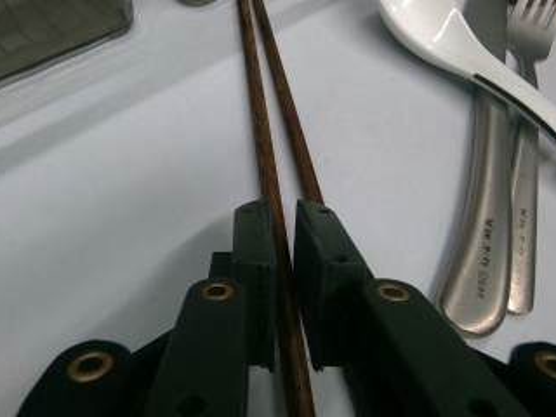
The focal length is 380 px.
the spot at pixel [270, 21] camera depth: 166 millimeters
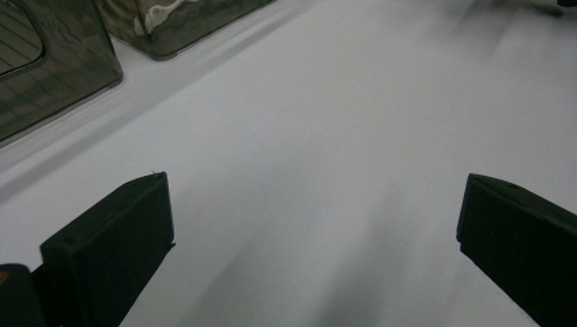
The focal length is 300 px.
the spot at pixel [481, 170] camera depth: 167 millimeters
